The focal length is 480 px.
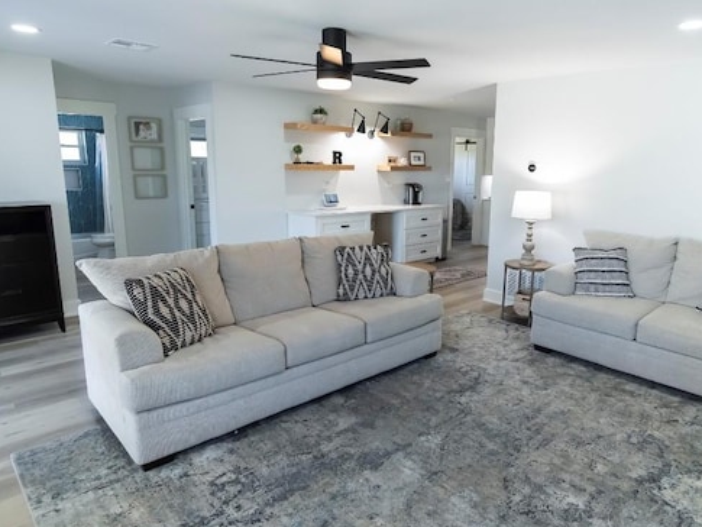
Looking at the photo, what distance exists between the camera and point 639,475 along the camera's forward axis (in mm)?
2255

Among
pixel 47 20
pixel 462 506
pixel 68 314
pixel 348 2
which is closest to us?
pixel 462 506

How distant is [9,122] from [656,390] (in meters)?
5.46

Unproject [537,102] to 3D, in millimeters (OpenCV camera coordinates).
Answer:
(1823, -1575, 4509)

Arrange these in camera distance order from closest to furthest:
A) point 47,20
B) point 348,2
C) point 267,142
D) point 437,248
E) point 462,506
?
point 462,506
point 348,2
point 47,20
point 267,142
point 437,248

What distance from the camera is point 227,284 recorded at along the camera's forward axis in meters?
3.28

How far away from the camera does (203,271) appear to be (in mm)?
3146

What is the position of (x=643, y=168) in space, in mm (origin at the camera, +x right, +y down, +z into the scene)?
(2480, -804, 3860)

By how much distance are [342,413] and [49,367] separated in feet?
7.31

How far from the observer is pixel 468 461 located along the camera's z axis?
7.92 ft

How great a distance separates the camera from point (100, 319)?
2.68 meters

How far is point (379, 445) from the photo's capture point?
2577mm

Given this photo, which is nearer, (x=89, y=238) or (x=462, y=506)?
(x=462, y=506)

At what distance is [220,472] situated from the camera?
240 cm

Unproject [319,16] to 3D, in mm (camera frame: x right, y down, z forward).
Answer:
(-179, -1435, 2785)

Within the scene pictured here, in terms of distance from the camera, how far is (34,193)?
4.47m

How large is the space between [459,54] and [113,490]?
3.48 metres

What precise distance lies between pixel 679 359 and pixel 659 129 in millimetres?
1924

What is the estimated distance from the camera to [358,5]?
255 centimetres

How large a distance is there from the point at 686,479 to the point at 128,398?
105 inches

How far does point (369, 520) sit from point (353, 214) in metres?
4.40

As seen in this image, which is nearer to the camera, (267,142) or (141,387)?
(141,387)

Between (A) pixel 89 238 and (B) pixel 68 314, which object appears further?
(A) pixel 89 238
